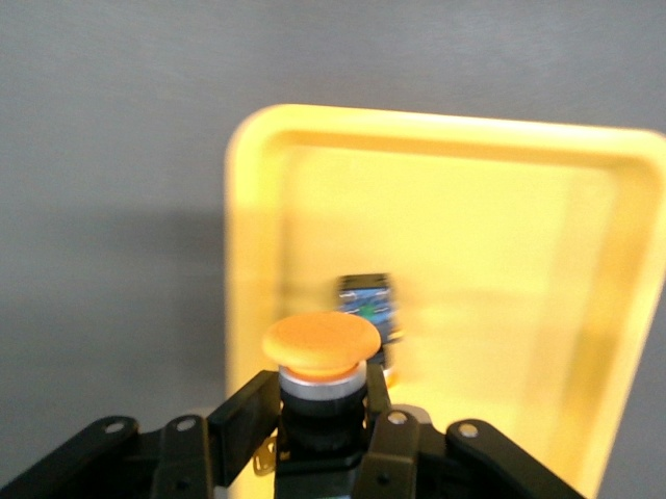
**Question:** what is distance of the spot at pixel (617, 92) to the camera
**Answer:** 24.4 centimetres.

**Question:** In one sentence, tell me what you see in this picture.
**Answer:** Black gripper fingers are around a round orange-capped button with a silver ring, in front of a yellow tray on a plain grey surface, with a small blue and black object just behind the button.

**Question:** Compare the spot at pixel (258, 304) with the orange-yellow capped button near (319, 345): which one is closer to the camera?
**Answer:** the orange-yellow capped button near (319, 345)

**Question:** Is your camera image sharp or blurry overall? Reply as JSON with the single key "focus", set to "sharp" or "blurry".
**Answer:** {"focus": "blurry"}

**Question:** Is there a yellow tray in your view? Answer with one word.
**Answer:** Yes

